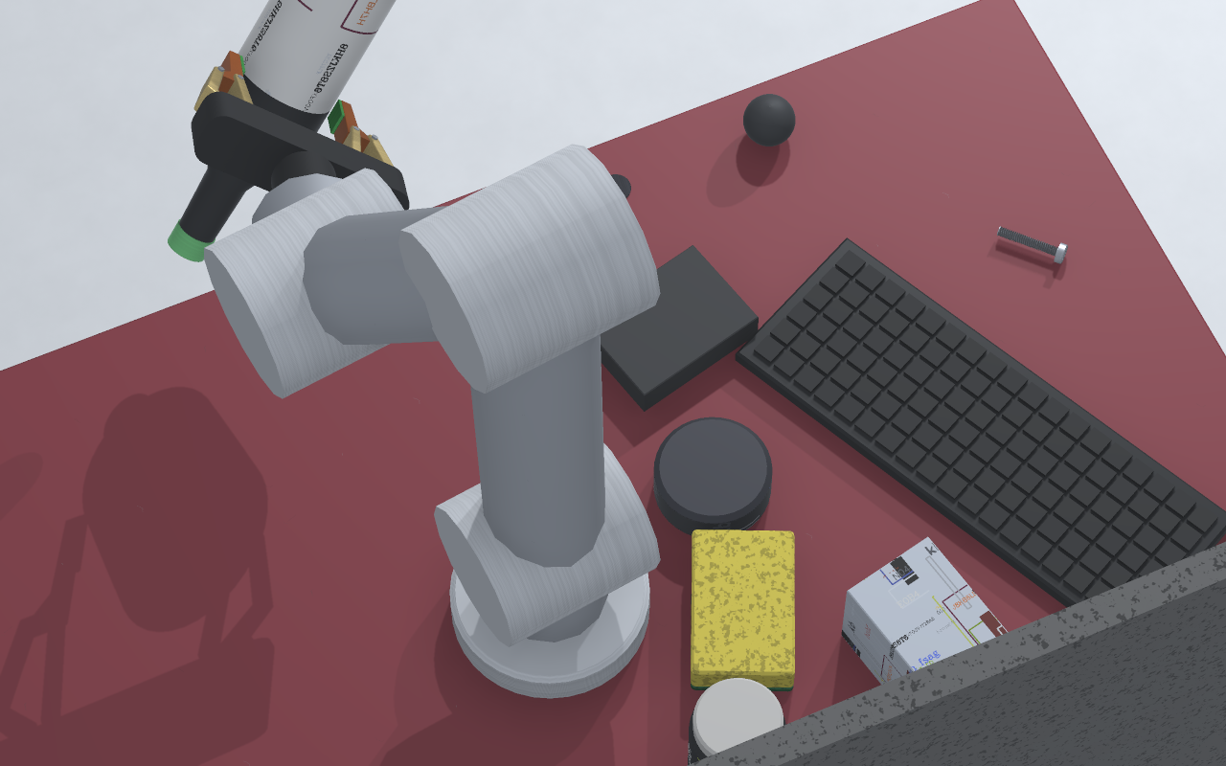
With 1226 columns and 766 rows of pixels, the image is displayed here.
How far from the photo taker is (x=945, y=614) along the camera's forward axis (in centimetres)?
239.4

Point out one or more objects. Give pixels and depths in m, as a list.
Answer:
- bottle (287, 85): 2.424 m
- bolt (1035, 243): 2.608 m

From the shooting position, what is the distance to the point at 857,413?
8.315 ft

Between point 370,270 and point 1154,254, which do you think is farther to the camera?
point 1154,254

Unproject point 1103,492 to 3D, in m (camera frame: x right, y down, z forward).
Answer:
(0.353, 0.079, 2.507)

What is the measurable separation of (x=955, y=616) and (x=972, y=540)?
12.3 centimetres

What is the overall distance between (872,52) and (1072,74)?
1.00m

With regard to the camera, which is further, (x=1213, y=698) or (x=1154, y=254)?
(x=1154, y=254)

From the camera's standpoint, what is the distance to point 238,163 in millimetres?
2331

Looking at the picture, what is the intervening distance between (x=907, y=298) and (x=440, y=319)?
0.61 m

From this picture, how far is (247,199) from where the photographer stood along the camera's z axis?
3.60 metres

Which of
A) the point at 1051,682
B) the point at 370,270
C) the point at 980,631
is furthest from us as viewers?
the point at 980,631

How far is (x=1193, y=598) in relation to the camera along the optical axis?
1.95m

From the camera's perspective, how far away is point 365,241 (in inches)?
83.80

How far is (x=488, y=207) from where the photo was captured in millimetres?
2021

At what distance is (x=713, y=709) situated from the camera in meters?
2.33

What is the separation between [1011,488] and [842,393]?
0.468ft

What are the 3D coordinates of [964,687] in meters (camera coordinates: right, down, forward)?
(0.193, 0.167, 1.914)
